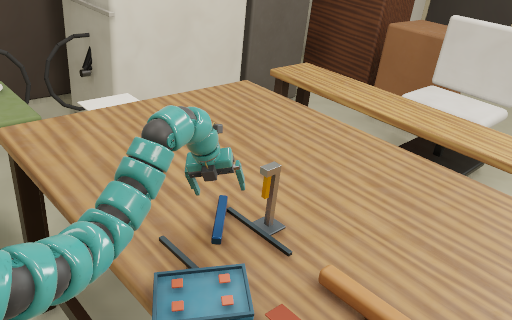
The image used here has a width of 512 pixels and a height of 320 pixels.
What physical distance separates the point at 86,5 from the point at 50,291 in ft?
9.396

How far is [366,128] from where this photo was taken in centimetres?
413.4

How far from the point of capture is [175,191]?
1.325 metres

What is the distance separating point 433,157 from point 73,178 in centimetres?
288.9

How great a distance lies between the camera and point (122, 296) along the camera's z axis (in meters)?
2.060

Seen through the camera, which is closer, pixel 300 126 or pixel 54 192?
pixel 54 192

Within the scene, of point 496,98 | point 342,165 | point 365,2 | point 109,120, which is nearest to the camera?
point 342,165

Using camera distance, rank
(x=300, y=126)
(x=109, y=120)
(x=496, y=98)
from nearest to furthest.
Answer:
(x=109, y=120) → (x=300, y=126) → (x=496, y=98)

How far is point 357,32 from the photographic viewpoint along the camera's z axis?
4579mm

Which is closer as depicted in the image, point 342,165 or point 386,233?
point 386,233

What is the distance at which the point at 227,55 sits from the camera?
371.5cm

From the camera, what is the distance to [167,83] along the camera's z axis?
3413 mm

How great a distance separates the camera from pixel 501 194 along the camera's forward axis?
4.952 feet

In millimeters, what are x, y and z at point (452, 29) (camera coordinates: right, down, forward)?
(1505, -999, 3435)

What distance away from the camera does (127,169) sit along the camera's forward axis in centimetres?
85.3

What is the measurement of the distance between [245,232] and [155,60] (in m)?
2.372

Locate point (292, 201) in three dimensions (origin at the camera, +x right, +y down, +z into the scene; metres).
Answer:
(0.109, 0.124, 1.341)

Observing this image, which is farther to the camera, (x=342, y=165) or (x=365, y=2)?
(x=365, y=2)

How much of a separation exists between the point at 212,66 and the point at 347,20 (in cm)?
176.0

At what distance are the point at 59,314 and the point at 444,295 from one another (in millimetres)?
1602

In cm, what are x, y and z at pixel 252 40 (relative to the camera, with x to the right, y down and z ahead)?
(-3.1, -104.2, 391.1)

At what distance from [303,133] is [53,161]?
3.005 feet

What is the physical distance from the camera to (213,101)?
2.000 meters
